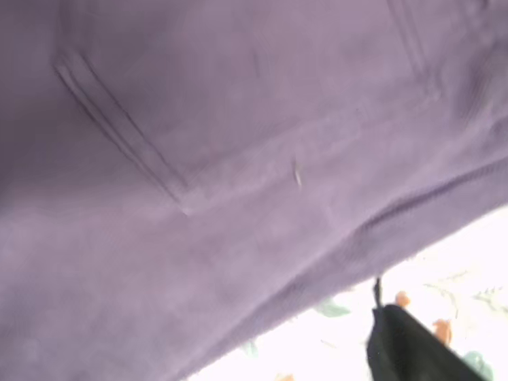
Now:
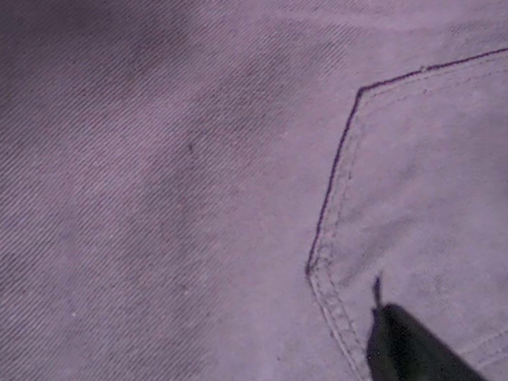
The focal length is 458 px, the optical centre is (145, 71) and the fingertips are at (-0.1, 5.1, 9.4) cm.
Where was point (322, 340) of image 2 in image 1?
[93, 143]
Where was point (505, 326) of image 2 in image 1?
[362, 100]
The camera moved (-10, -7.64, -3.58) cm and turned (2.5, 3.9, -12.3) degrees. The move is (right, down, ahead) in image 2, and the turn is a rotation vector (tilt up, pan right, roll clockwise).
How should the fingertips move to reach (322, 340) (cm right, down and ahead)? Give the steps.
Match in image 1: (93, 143)
Lens distortion: small
Without the rotation = (93, 143) rotated by (-2.5, -3.9, 12.3) degrees = (44, 148)
Disparity in x = 44 - 322 = -278 px
Pixels from centre = 44 - 145 = -101 px
Depth = (focal length * move right - pixels from centre * move ahead) / disparity = (458 * (-10) - (-101) * (-3.58)) / (-278) = (-4580 - 361.58) / (-278) = -4941.58 / (-278) = 17.8 cm
Right of the camera ~ 6.9 cm
Down from the camera ~ 9.8 cm
From the fingertips = (right, down, depth) - fingertips = (6.9, 9.8, 17.8) - (-0.1, 5.1, 9.4) = (7.0, 4.7, 8.4) cm
Between the fingers? no
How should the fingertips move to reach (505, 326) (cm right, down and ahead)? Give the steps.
Match in image 1: (362, 100)
Lens distortion: small
Without the rotation = (362, 100) rotated by (-2.5, -3.9, 12.3) degrees = (313, 160)
Disparity in x = 313 - 505 = -192 px
Pixels from centre = 313 - 145 = 168 px
Depth = (focal length * move right - pixels from centre * move ahead) / disparity = (458 * (-10) - 168 * (-3.58)) / (-192) = (-4580 - (-601.44)) / (-192) = -3978.56 / (-192) = 20.7 cm
Right of the camera ~ 16.3 cm
Down from the camera ~ 10.8 cm
From the fingertips = (right, down, depth) - fingertips = (16.3, 10.8, 20.7) - (-0.1, 5.1, 9.4) = (16.4, 5.7, 11.3) cm
Between the fingers? no
